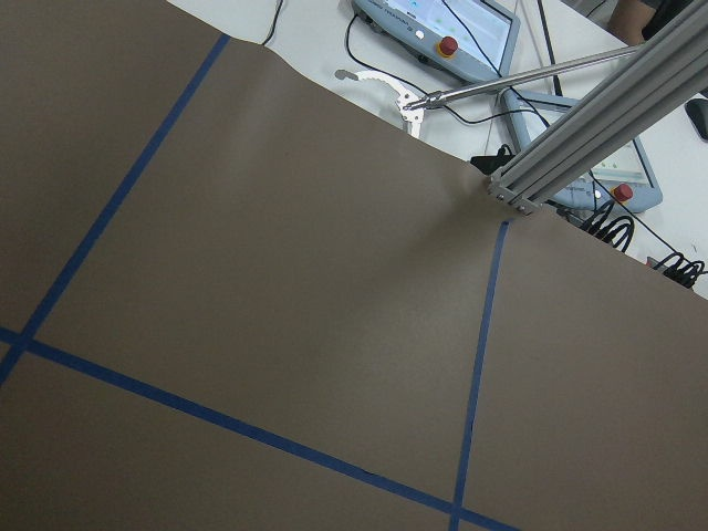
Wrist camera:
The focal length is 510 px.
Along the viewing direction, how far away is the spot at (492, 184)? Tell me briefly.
Estimated at 64.3 centimetres.
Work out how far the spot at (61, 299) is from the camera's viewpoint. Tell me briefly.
I'd say 42.1 centimetres.
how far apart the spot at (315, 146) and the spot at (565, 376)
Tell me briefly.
approx 38.9 centimetres
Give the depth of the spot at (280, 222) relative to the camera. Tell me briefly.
The camera is 52.6 centimetres from the spot at (280, 222).
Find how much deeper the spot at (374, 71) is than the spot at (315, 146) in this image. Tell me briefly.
Looks like 19.7 centimetres.
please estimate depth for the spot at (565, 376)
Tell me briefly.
Around 59.2 centimetres.
